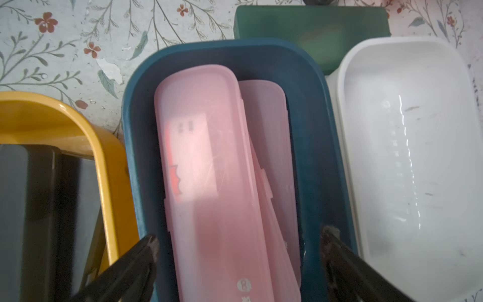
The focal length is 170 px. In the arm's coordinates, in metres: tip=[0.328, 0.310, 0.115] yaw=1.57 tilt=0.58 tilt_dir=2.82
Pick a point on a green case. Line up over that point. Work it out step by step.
Green case: pixel (326, 29)
Spot straight below the gripper: (230, 221)
Error right in the image ≈ 0.124 m
Error up in the image ≈ 0.197 m
Image right, in the arm's axes = (cos(yaw), sin(yaw)) = (cos(1.57), sin(1.57)) = (0.001, 1.000)
Image up, in the arm's axes = (-sin(yaw), cos(yaw)) = (-1.000, 0.001)
Move = error right · image right + error up · image up = 0.124 · (0.001, 1.000) + 0.197 · (-1.000, 0.001) = (-0.197, 0.124) m
Target = tip + move = (0.328, 0.310) + (-0.197, 0.124) = (0.131, 0.434) m
Length of the move = √((-0.197)² + 0.124²) = 0.233 m
Lined up before the move (within 0.02 m)? 0.233 ≥ 0.02, so no
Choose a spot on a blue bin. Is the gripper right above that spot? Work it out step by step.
Blue bin: pixel (272, 60)
Spot straight below the gripper: (230, 221)
Error right in the image ≈ 0.039 m
Error up in the image ≈ 0.131 m
Image right, in the arm's axes = (cos(yaw), sin(yaw)) = (cos(1.57), sin(1.57)) = (0.001, 1.000)
Image up, in the arm's axes = (-sin(yaw), cos(yaw)) = (-1.000, 0.001)
Move = error right · image right + error up · image up = 0.039 · (0.001, 1.000) + 0.131 · (-1.000, 0.001) = (-0.131, 0.039) m
Target = tip + move = (0.328, 0.310) + (-0.131, 0.039) = (0.197, 0.349) m
Length of the move = √((-0.131)² + 0.039²) = 0.137 m
Lined up (within 0.02 m)? 0.137 ≥ 0.02, so no
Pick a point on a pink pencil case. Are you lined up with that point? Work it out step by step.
Pink pencil case: pixel (212, 205)
Spot straight below the gripper: (230, 221)
Error right in the image ≈ -0.015 m
Error up in the image ≈ 0.011 m
Image right, in the arm's axes = (cos(yaw), sin(yaw)) = (cos(1.57), sin(1.57)) = (0.001, 1.000)
Image up, in the arm's axes = (-sin(yaw), cos(yaw)) = (-1.000, 0.001)
Move = error right · image right + error up · image up = -0.015 · (0.001, 1.000) + 0.011 · (-1.000, 0.001) = (-0.011, -0.015) m
Target = tip + move = (0.328, 0.310) + (-0.011, -0.015) = (0.317, 0.295) m
Length of the move = √((-0.011)² + (-0.015)²) = 0.019 m
Lined up (within 0.02 m)? 0.019 < 0.02, so yes
